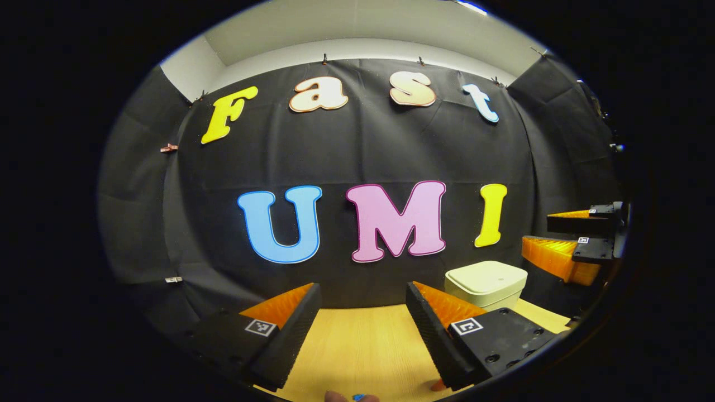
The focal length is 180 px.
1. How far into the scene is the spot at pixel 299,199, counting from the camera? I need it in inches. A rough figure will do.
22 inches.
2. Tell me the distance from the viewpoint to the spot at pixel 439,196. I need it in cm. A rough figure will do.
59 centimeters.
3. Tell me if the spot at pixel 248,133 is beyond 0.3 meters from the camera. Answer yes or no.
Yes.
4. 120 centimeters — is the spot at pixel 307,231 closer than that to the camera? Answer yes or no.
Yes.
